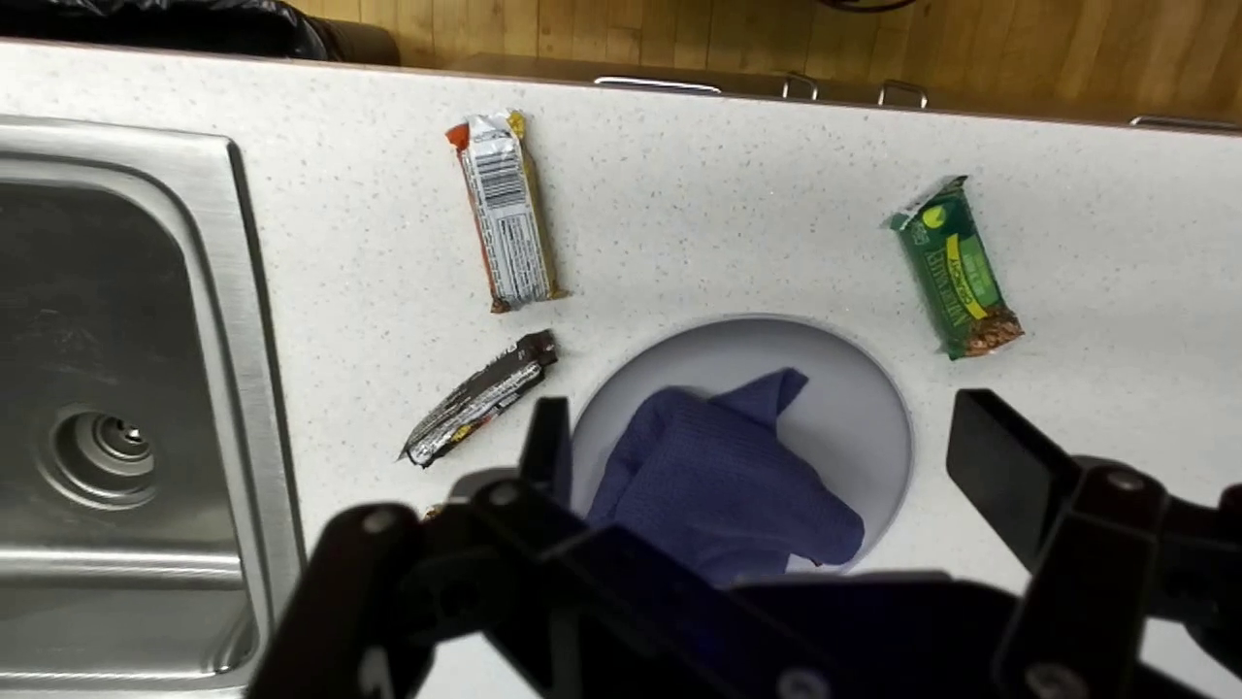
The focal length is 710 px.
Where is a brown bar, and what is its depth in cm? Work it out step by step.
Location: (479, 398)
Opposite edges: (401, 459), (555, 342)
Span in pixels = sqrt((555 - 401)^2 + (459 - 342)^2) = 193 px
Real span: about 13.7 cm
Distance = focal length * real span / span in pixels = 710 * 13.7 / 193 = 50.4 cm
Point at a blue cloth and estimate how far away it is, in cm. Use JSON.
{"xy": [723, 485], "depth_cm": 46.8}
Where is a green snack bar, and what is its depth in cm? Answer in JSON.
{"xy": [956, 272], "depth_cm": 46.3}
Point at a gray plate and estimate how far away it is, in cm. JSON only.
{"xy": [854, 417], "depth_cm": 52.5}
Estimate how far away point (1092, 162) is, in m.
0.46
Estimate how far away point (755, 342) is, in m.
0.49
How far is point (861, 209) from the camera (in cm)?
46.4
